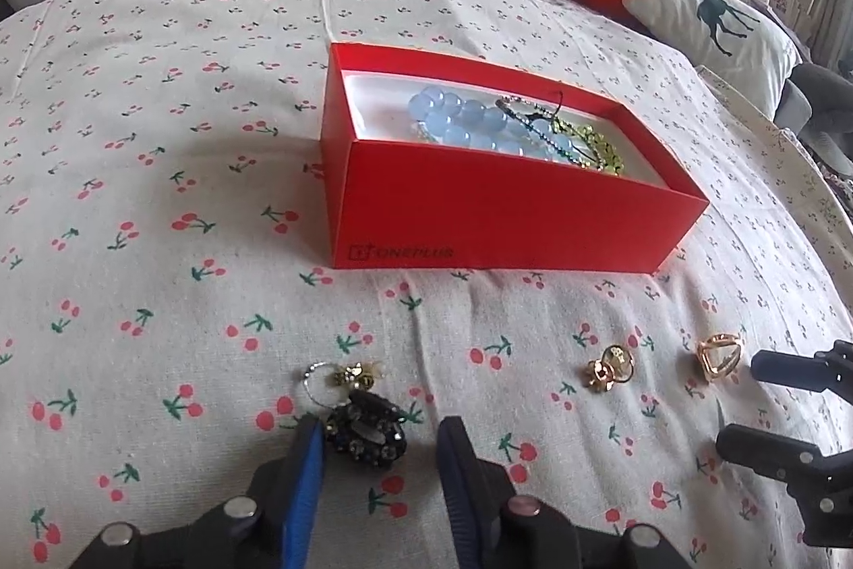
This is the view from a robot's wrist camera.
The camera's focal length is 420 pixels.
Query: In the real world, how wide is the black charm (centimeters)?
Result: Somewhere near 2.4 cm.
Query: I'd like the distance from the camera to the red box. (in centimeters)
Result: Depth: 13.4 cm.
